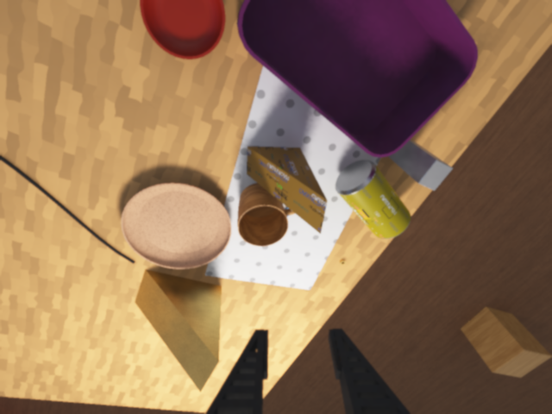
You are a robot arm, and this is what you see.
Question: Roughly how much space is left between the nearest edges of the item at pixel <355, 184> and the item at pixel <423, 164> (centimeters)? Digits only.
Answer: 2.4

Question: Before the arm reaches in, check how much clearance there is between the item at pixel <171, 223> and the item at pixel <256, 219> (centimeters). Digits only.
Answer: 1.7

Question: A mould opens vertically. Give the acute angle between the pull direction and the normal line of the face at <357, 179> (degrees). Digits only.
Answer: 90

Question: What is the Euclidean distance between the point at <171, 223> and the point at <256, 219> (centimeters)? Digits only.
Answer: 13.6

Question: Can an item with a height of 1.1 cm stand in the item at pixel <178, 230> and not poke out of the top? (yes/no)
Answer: Yes.

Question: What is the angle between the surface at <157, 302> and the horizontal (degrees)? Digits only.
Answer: 47

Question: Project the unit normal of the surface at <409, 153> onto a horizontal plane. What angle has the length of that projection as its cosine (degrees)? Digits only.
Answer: 0

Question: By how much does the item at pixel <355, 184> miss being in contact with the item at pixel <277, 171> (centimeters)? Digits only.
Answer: 5.5

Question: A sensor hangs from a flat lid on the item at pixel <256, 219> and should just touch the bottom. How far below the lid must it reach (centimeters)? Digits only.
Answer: 6.8

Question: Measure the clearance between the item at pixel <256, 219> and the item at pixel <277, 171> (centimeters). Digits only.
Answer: 1.1

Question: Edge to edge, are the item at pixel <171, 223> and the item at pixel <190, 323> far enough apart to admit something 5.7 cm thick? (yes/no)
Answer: No.

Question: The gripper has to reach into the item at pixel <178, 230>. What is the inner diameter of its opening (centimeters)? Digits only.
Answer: 15.9

